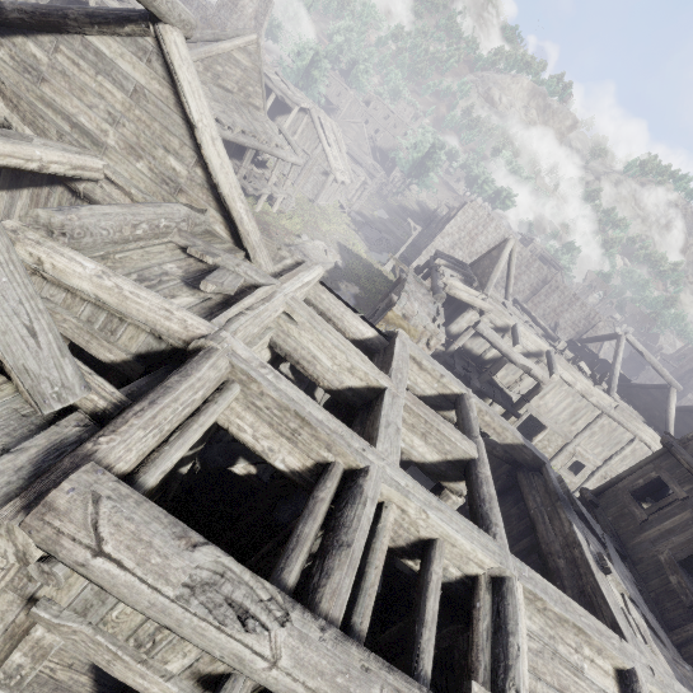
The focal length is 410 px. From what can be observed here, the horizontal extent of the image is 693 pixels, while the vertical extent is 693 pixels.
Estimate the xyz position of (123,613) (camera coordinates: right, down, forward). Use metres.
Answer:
(-1.54, 1.85, 2.81)

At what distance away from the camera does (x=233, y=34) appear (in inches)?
824

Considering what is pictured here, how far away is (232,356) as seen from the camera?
14.7ft

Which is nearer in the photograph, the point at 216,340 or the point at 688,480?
the point at 216,340

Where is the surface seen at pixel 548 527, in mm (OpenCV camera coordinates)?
(3989, 3557, 7759)

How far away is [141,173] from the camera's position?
759cm

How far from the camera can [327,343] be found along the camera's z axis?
6495 mm

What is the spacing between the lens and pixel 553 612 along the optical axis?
4.89 meters

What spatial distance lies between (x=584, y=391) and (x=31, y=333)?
2387cm

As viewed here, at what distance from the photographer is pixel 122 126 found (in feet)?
24.4

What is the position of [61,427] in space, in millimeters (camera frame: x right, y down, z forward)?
(-2240, 646, 3268)

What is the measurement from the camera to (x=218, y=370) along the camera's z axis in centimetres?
428

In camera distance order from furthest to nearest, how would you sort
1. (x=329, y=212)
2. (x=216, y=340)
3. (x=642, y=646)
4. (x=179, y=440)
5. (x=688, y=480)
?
(x=329, y=212), (x=688, y=480), (x=642, y=646), (x=216, y=340), (x=179, y=440)

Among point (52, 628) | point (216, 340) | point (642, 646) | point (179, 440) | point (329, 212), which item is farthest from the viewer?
point (329, 212)

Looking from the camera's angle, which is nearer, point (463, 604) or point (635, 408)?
point (463, 604)

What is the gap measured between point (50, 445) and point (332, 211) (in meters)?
40.6

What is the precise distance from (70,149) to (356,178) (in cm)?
4363

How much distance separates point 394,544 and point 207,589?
2.71 metres

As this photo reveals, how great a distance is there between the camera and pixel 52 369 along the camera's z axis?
3.32 metres

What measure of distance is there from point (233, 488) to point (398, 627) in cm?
593

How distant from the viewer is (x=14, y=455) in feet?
9.61

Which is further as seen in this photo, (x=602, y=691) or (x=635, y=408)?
(x=635, y=408)

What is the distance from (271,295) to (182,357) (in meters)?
1.90
